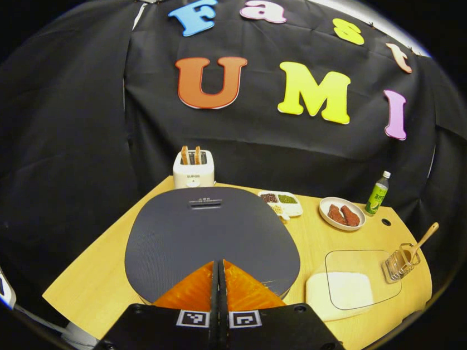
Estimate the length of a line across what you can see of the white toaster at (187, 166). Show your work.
Actual span ≈ 11.9 cm
Edge pixels: (173, 168), (213, 165)
Span in pixels = √((213 − 173)² + (168 − 165)²) = 40 px
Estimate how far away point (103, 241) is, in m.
0.380
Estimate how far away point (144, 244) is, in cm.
17.1
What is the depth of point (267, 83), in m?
0.616
